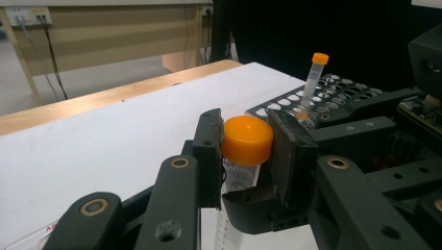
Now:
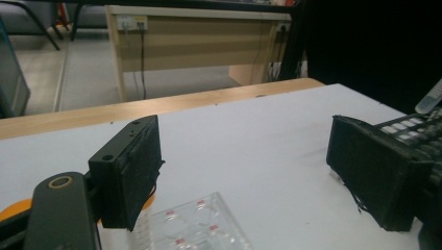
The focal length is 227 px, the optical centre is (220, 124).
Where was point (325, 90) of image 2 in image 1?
[242, 69]
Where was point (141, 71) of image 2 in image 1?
[55, 73]
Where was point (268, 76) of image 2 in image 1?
[202, 62]
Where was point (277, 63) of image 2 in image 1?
[209, 47]
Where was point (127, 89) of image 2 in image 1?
[42, 93]
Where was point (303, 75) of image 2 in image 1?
[233, 57]
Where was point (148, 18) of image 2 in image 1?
[50, 9]
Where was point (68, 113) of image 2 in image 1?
out of view
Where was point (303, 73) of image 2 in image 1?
[233, 55]
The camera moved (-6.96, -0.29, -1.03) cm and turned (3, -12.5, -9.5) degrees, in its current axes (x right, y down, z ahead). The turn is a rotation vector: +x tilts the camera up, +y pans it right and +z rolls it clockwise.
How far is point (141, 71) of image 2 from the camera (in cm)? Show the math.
Match in image 1: (55, 73)
Lens distortion: small
Without the rotation = (55, 73) rotated by (-3, 12.5, 9.5) degrees = (130, 71)
Disparity in x = 130 − 141 = -11 px
Pixels from centre = 130 − 220 = -90 px
Depth = (focal length × move right − pixels from centre × move ahead) / disparity = (227 × (-6.96) − (-90) × (-1.03)) / (-11) = (-1579.92 − 92.7) / (-11) = -1672.62 / (-11) = 152.1 cm
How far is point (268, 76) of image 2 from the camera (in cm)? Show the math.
Match in image 1: (202, 62)
Lens distortion: small
Without the rotation = (202, 62) rotated by (-3, 12.5, 9.5) degrees = (261, 76)
Disparity in x = 261 − 268 = -7 px, too small to triangulate
Depth ≈ 197.0 cm
